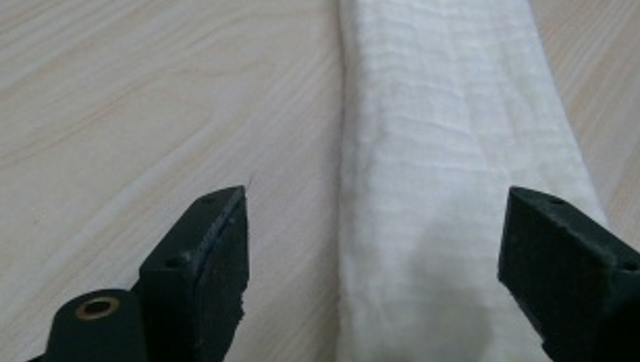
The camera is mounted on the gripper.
Input: Can the camera see the cloth right now?
Output: yes
Input: Estimate how far the spot at [614, 286] lies from the spot at [441, 17] in the physical scene.
Output: 15.2cm
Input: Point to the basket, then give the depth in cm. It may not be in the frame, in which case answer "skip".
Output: skip
